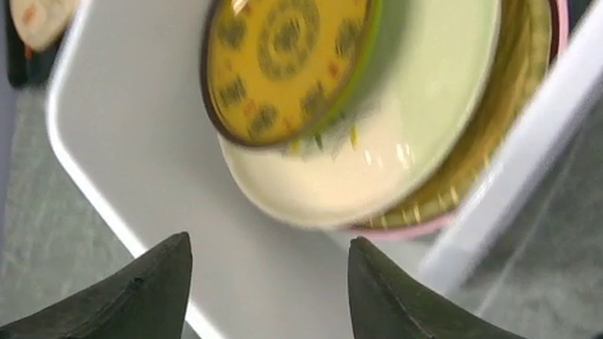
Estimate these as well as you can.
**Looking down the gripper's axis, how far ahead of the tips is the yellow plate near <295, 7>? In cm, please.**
20.1 cm.

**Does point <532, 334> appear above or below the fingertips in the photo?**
Below.

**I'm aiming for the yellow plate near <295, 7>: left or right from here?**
Right.

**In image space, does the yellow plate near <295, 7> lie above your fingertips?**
Yes.

